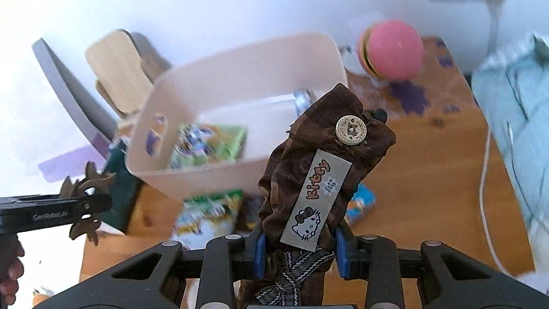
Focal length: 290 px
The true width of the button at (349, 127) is 1.1 centimetres.
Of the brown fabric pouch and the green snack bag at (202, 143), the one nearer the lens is the brown fabric pouch.
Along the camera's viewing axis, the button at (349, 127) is 10.3 centimetres out.
